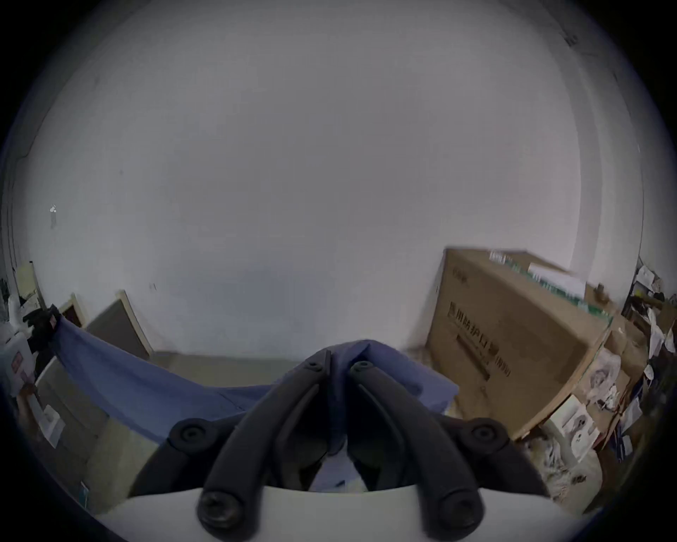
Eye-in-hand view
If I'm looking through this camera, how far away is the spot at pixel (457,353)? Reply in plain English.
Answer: 24.2 inches from the camera.
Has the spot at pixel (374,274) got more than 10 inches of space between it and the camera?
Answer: yes
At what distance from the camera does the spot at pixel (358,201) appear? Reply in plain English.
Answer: The depth is 23.9 inches.
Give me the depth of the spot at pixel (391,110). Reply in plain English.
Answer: 19.3 inches from the camera.
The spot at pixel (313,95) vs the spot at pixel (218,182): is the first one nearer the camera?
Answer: yes
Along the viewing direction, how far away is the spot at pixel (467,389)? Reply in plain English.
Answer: It's roughly 20.6 inches from the lens.
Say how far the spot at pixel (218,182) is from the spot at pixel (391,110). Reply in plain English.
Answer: It's about 23.8 inches.
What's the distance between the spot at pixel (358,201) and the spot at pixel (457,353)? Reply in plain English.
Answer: Roughly 25.3 inches.
